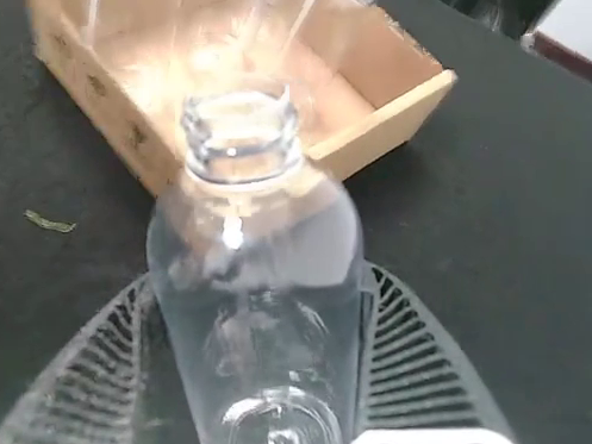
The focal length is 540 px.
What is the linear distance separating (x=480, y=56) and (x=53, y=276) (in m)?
0.31

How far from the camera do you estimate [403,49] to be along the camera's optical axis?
0.29 metres

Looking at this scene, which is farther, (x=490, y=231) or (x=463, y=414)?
(x=490, y=231)

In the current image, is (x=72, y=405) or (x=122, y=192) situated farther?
(x=122, y=192)

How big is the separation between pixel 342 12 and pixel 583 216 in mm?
188

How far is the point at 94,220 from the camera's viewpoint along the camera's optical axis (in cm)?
24.0

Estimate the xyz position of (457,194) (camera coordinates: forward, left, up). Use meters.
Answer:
(0.308, -0.090, 0.015)

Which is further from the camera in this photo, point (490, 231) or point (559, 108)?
point (559, 108)

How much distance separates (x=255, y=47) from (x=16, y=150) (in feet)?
0.46

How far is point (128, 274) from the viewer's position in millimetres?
233

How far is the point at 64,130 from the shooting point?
25.9cm

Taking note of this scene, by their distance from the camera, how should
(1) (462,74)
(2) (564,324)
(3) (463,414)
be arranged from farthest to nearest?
(1) (462,74) > (2) (564,324) > (3) (463,414)

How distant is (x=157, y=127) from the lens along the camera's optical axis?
214 mm

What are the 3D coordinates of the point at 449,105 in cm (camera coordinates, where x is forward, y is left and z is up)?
(34.3, -9.6, 7.3)

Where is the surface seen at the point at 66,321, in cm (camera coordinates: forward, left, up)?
(21.5, 9.3, -4.1)

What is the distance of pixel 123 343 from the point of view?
0.337 feet

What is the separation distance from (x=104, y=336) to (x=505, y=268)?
23.9cm

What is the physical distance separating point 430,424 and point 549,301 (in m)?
0.23

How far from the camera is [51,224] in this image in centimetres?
23.4

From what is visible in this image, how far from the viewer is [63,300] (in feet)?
0.72

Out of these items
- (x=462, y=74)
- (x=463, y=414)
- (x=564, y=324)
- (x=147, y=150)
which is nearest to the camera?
(x=463, y=414)

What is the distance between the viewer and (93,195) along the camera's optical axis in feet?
0.81

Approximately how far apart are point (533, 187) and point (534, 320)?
3.39 inches
